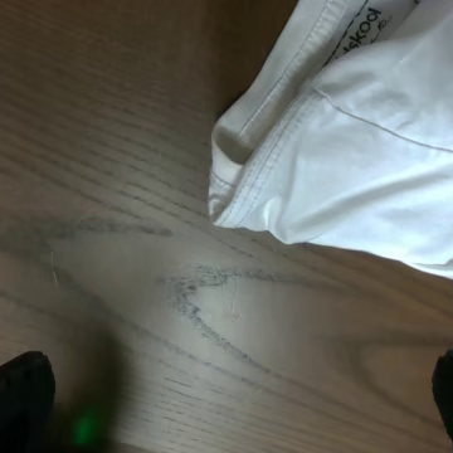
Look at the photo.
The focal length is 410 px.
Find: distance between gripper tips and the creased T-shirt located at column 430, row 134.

approximately 15.9 cm

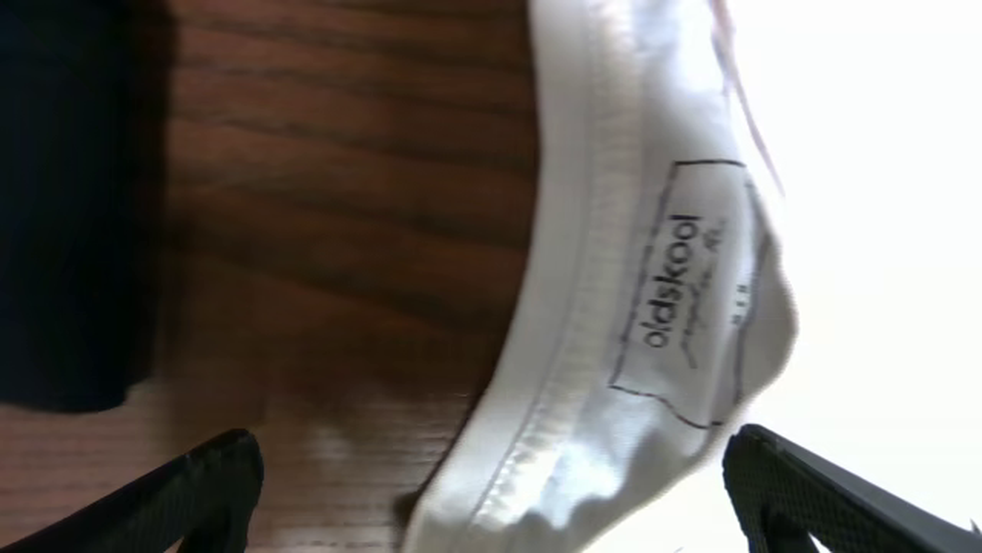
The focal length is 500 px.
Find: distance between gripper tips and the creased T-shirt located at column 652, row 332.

approximately 5.1 cm

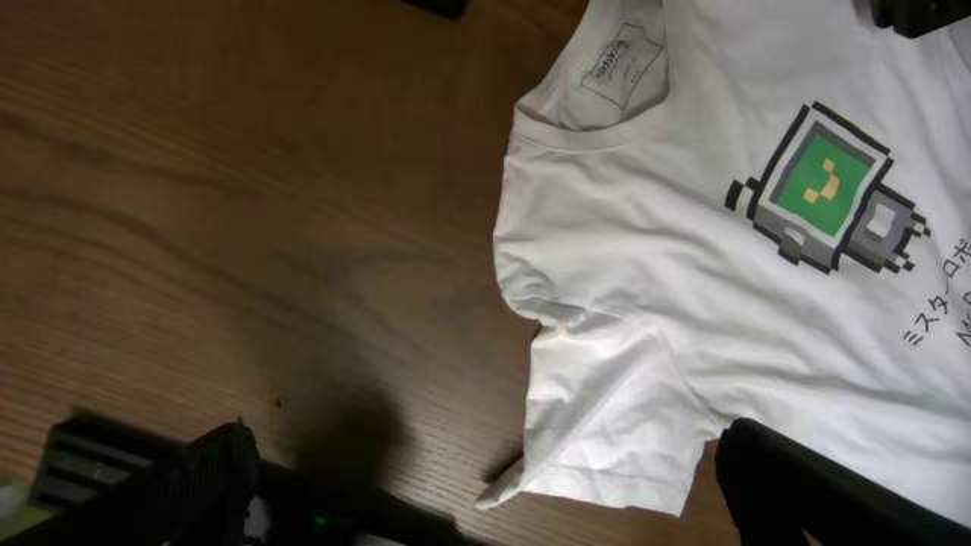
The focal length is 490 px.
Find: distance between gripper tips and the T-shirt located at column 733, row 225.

approximately 32.3 cm

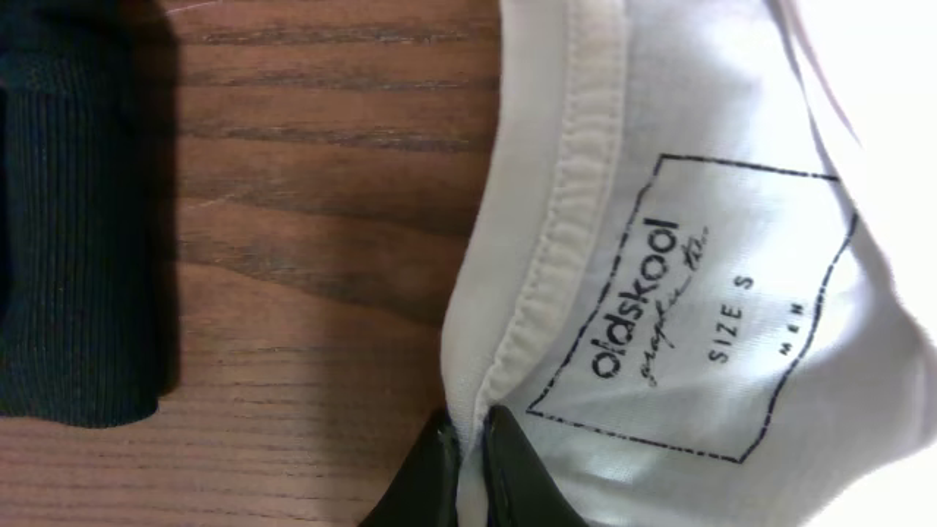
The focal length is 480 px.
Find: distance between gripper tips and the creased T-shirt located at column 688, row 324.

approximately 4.8 cm

